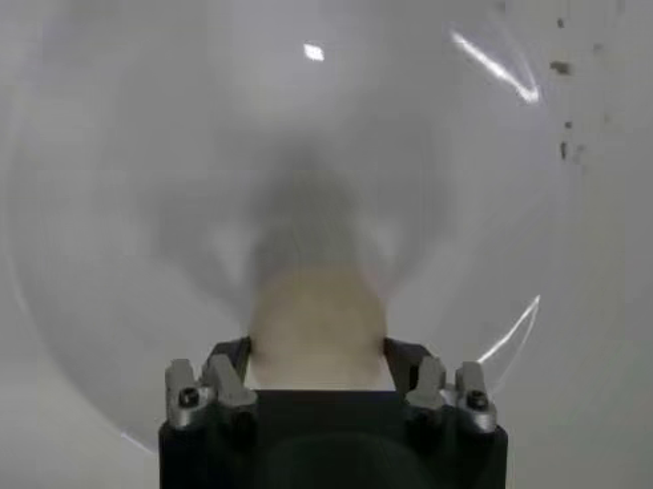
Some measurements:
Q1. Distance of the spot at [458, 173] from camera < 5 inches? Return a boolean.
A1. false

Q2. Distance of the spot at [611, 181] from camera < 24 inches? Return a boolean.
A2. true

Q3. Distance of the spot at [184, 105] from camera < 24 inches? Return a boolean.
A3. true

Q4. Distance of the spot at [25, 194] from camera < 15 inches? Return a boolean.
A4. true

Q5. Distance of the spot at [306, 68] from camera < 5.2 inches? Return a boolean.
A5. false

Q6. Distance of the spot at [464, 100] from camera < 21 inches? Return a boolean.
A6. true

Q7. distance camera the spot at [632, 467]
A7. It's 12.6 inches away.

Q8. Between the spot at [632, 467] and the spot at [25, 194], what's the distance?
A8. Estimated: 16.9 inches.

